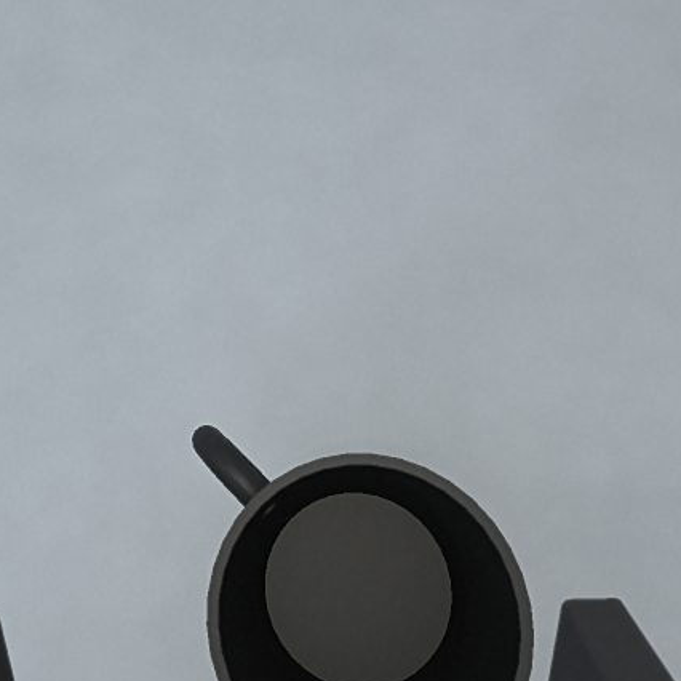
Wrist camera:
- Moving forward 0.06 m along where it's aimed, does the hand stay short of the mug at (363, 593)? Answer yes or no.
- yes
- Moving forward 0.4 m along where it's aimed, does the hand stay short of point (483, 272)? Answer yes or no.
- no
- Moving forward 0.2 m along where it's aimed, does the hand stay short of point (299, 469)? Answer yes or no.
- no
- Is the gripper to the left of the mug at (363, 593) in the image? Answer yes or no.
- yes
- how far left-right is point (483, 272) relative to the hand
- 0.101 m right, roughly.
